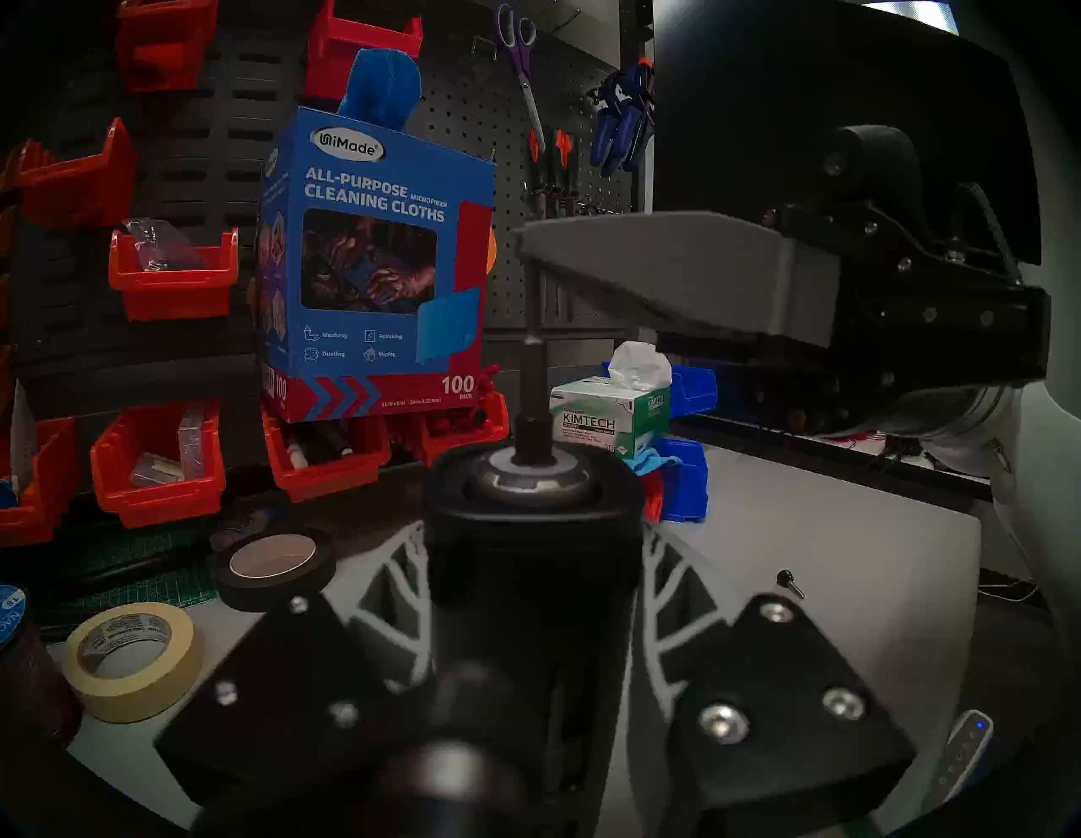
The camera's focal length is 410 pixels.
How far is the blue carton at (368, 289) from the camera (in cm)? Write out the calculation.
Real size ≈ 23.4 cm
Opposite edges: (359, 415), (381, 127)
Apparent size = √((381 - 359)² + (415 - 127)²) = 289 px
Depth = focal length · real size / apparent size = 410 · 23.4 / 289 = 33.2 cm
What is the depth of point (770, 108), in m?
0.462
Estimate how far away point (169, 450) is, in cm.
37.0
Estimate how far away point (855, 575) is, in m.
0.375
